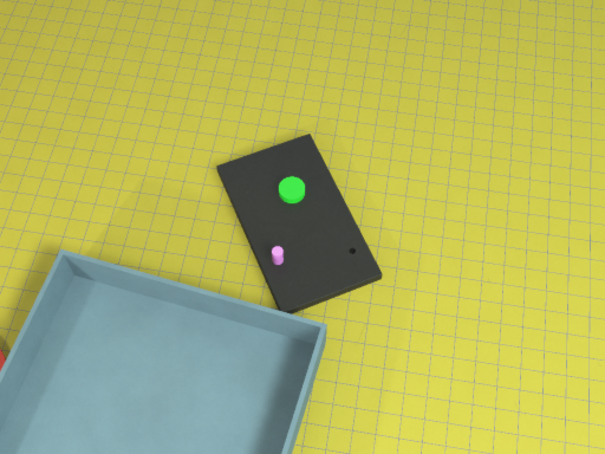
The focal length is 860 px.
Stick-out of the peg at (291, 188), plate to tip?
7 millimeters

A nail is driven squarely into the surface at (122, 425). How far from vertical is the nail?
0 deg

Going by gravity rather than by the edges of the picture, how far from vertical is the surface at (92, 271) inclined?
0 deg

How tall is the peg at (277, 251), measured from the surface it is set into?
17 millimeters

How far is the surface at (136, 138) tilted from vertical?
90 deg

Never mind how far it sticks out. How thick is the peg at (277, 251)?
10 millimeters

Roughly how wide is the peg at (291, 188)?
24 millimeters

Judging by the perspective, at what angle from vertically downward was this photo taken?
29 deg

